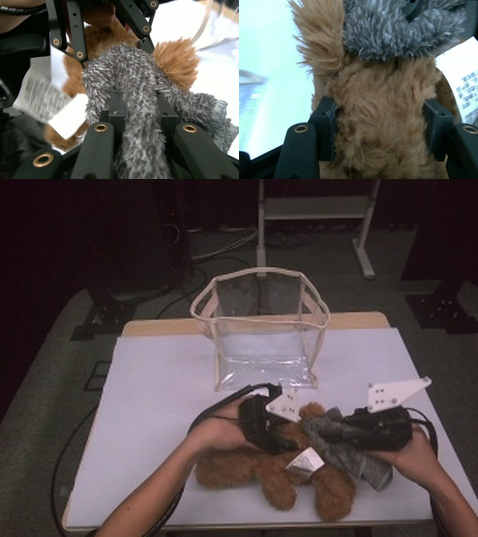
Estimate the distance from the camera to the grey scarf at 389,30. In cm, please.

I'd say 8.1 cm.

Estimate the distance from the camera to the spot at 348,144. In cm, please.

I'd say 8.8 cm.

Estimate the distance from the camera to the brown fur at 378,112. In cm, please.

I'd say 8.8 cm.

Estimate the distance from the camera to the spot at 399,138. In cm, please.

I'd say 8.5 cm.

Estimate the distance from the camera to the spot at 388,24. In cm, please.

I'd say 8.1 cm.

Estimate the distance from the camera to the spot at 260,131. In cm, please.

I'd say 23.6 cm.

What is the distance between the brown fur at 378,112 and the grey scarf at 389,30, measured point to point in cm?

4.3 cm

